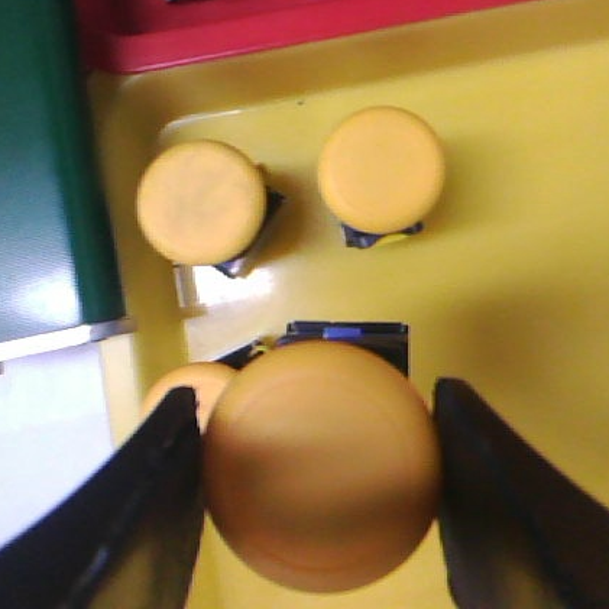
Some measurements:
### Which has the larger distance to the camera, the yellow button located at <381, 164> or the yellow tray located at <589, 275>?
the yellow tray

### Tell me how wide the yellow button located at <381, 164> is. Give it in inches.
approx. 1.5 inches

